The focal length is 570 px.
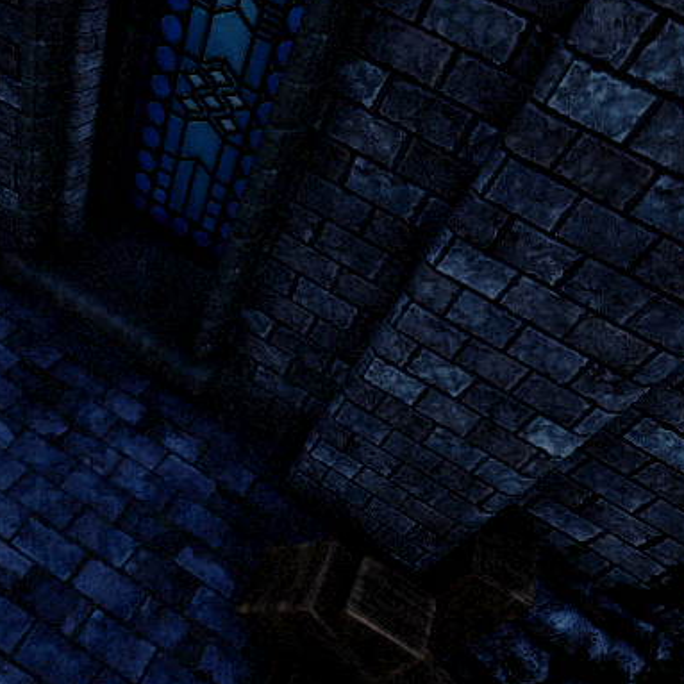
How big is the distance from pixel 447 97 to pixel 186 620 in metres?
2.77

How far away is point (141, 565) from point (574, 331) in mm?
2417

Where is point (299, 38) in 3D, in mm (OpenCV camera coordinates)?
(-166, -1139, 2059)

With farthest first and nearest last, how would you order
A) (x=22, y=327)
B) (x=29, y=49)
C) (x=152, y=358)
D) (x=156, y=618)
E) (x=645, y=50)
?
1. (x=22, y=327)
2. (x=152, y=358)
3. (x=156, y=618)
4. (x=29, y=49)
5. (x=645, y=50)

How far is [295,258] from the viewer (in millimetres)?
2980

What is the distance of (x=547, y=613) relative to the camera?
3.58m

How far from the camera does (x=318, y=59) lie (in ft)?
7.01

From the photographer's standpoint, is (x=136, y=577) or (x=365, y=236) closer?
(x=365, y=236)

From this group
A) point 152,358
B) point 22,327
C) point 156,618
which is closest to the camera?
point 156,618

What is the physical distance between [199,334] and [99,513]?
1125mm

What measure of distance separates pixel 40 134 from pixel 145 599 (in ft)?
8.09

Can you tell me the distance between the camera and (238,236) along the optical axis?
2677mm

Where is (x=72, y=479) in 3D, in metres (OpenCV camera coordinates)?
(-1.54, 0.77, 3.15)

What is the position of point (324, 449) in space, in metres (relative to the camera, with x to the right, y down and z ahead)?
(-0.12, 0.60, 3.34)

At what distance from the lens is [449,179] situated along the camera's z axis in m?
2.49

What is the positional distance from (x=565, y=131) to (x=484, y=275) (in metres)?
0.62

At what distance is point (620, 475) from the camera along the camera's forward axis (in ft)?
10.3

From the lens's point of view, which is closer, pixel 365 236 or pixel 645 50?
pixel 645 50

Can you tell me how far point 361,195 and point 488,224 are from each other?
661mm

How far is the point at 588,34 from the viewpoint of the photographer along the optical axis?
1.80 meters

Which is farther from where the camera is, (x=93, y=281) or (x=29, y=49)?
(x=93, y=281)

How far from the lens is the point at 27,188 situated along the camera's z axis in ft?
9.67

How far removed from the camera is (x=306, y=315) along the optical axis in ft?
10.4
